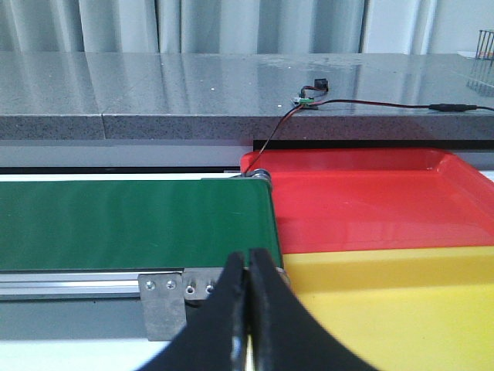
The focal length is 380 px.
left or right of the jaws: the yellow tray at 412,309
right
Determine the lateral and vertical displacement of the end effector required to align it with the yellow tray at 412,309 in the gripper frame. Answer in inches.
6 in right and 6 in down
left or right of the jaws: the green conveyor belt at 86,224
left
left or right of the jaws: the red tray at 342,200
right
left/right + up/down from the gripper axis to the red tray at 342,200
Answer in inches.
5 in right and 6 in down
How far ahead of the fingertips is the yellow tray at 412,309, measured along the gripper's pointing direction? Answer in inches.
7 in
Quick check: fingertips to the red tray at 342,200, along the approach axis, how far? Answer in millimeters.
378 mm
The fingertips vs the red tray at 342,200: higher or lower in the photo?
lower
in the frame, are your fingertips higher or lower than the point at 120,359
higher
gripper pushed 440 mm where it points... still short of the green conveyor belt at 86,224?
no
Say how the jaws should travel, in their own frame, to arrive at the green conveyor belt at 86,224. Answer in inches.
6 in left, 4 in down and 8 in forward
